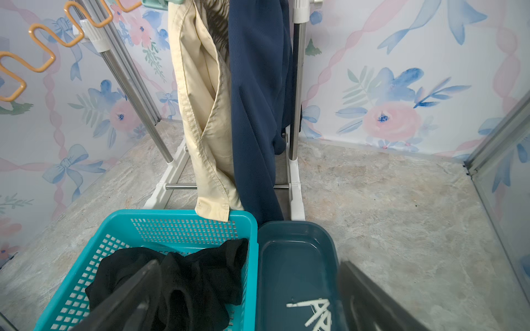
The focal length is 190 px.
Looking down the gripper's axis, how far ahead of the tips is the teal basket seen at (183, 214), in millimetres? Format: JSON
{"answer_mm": 253}

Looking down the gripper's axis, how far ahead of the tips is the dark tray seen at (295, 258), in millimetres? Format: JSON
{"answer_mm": 220}

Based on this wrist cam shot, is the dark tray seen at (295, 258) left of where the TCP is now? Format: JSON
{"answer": false}

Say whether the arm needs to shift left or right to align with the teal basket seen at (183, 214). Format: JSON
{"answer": "left"}

